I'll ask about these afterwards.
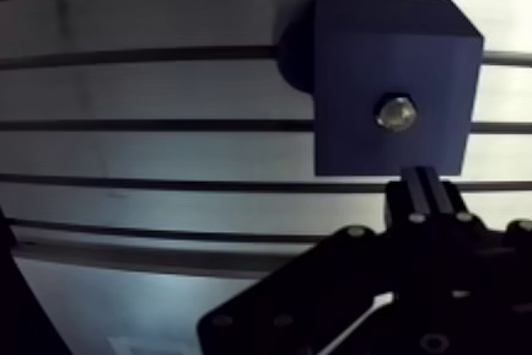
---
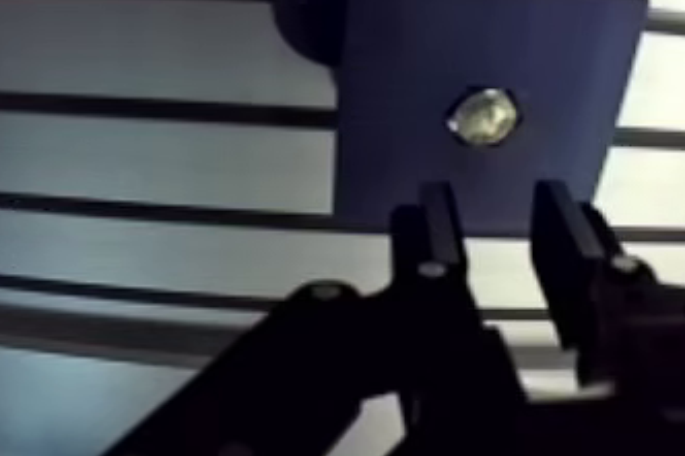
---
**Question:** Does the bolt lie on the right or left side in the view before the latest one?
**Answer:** right

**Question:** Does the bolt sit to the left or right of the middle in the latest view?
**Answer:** right

